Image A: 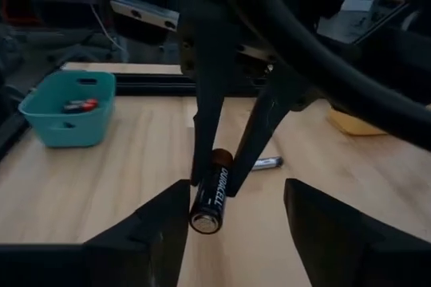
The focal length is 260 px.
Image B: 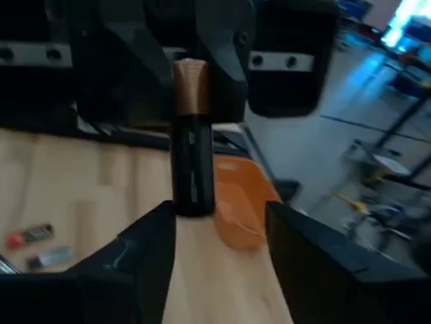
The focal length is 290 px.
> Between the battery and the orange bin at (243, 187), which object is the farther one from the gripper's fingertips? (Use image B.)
the orange bin
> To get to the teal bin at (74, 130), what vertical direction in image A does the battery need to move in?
up
